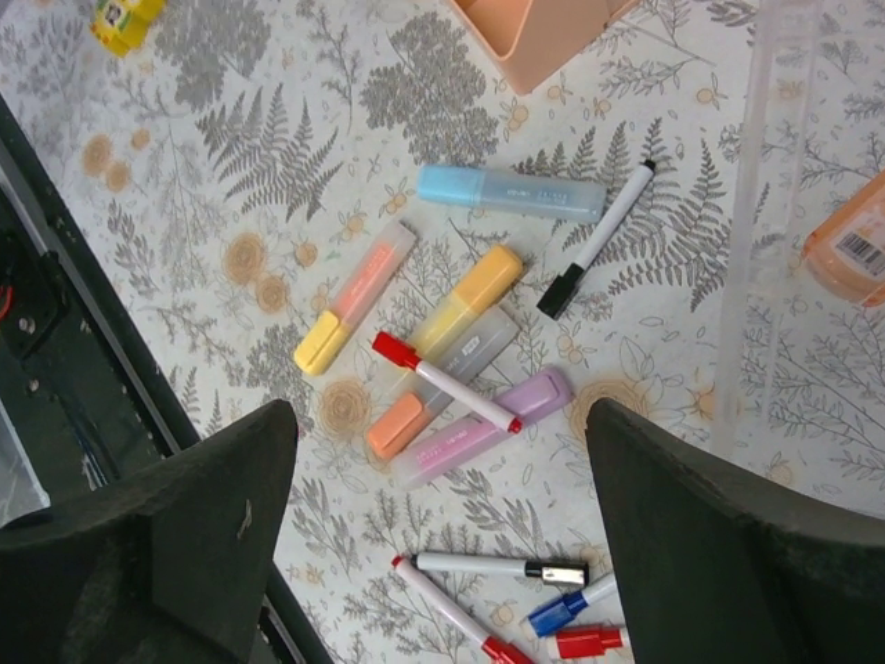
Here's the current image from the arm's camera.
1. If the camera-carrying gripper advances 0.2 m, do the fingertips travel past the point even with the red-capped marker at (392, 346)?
yes
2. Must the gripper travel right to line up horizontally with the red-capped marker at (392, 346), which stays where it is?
no
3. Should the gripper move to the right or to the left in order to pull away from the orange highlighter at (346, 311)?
right
